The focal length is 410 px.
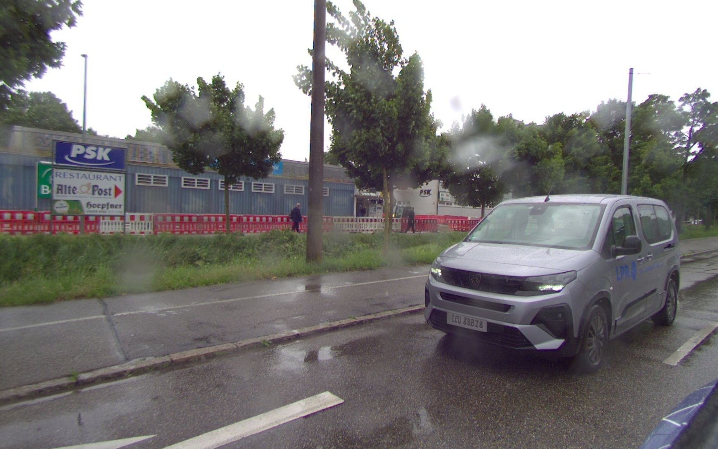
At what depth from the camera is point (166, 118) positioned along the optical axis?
15510 mm

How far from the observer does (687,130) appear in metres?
37.4

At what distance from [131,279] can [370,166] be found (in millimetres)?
7253

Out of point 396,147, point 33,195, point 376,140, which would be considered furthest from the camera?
point 33,195

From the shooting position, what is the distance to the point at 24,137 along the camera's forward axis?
25.5m

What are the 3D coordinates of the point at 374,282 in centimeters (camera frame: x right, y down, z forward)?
(31, 115, 849)

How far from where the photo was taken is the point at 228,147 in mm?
15017

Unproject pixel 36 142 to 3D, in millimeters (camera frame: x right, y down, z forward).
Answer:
(-20925, -5152, 25898)

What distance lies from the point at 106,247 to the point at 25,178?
1693 cm

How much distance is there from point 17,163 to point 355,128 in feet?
77.1

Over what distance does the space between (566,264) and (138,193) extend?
3001 cm

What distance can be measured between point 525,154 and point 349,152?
9.14 metres

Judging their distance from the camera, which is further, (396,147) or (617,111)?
(617,111)

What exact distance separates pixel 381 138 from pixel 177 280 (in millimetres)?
6043

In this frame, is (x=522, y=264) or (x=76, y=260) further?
(x=76, y=260)

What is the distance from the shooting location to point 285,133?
58.0ft

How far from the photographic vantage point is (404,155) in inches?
478

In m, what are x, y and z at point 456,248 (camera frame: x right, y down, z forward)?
(1.18, 0.28, 5.05)

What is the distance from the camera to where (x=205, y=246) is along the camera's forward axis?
14750 mm

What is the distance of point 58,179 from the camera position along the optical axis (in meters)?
12.9

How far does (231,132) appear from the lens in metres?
15.1

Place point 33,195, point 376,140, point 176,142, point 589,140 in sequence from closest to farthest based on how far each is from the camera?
point 376,140
point 176,142
point 33,195
point 589,140

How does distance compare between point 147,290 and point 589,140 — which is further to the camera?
point 589,140
